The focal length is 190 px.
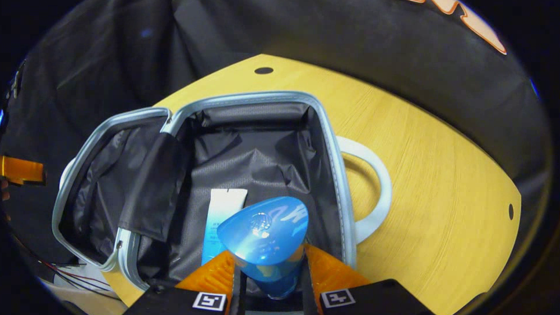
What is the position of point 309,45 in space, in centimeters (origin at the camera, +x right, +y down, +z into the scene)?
(8.9, -37.2, 44.6)

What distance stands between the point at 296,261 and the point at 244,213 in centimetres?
4.0

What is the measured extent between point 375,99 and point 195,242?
48.9cm

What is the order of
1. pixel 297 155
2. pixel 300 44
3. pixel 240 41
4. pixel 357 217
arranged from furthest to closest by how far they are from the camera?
pixel 240 41 → pixel 300 44 → pixel 297 155 → pixel 357 217

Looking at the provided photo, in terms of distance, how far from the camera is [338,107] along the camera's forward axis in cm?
37.4

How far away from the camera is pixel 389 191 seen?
0.18 metres

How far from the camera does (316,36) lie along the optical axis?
15.85 inches

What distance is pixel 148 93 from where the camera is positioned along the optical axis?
717 mm

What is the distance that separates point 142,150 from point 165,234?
16.7 cm

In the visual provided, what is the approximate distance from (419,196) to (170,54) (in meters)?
1.07

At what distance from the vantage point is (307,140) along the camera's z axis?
29.1 centimetres

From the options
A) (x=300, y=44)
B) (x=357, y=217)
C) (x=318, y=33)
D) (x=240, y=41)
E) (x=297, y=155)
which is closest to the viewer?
(x=357, y=217)

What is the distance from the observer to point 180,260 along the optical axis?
17.0cm

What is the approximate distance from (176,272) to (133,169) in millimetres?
187

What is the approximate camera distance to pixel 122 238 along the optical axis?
0.401 feet

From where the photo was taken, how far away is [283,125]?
11.92 inches

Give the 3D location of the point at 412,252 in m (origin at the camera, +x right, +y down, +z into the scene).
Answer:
(0.193, 0.149, 0.179)

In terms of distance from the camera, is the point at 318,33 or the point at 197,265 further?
the point at 318,33

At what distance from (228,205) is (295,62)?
1.776 ft

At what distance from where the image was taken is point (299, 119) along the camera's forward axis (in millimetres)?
290

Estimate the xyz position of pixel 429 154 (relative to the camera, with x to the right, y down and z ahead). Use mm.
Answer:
(301, -11, 284)

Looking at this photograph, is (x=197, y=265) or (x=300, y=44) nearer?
(x=197, y=265)

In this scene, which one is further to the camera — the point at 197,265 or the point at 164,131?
the point at 164,131
